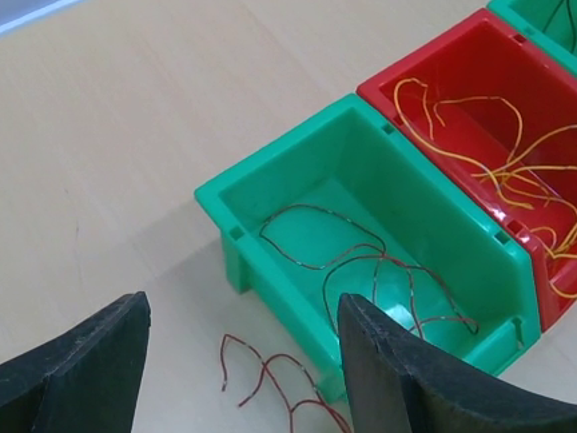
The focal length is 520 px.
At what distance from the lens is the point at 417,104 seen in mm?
380

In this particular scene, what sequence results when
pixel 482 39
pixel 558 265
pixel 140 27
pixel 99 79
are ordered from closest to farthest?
1. pixel 558 265
2. pixel 482 39
3. pixel 99 79
4. pixel 140 27

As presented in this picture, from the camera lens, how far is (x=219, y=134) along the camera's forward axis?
15.63 inches

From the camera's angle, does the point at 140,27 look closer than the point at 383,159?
No

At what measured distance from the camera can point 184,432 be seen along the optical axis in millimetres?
297

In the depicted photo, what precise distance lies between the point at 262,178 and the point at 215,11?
0.724ft

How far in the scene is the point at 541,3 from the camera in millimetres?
406

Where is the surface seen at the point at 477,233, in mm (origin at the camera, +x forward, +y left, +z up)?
(289, -103, -9)

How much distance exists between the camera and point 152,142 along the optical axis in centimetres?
38.9

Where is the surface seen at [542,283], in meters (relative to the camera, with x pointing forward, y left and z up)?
(0.292, -0.140, -0.037)

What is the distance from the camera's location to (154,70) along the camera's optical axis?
1.382ft

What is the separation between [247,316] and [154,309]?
0.060 metres

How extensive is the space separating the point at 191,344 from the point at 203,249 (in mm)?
65

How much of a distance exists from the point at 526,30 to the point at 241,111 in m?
0.205

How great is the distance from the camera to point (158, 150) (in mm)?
387

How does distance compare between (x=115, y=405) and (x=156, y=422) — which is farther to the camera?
(x=156, y=422)

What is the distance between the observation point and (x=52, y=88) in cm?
40.6

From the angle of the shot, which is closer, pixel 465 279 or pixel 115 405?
pixel 115 405

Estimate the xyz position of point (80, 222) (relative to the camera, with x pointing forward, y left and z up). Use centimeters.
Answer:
(35.4, 14.4, -0.4)

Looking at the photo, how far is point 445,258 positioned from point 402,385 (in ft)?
0.851

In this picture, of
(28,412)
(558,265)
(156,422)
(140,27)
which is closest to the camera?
(28,412)

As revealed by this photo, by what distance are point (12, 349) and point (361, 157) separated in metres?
0.250

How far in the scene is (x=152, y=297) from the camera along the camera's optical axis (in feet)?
1.094
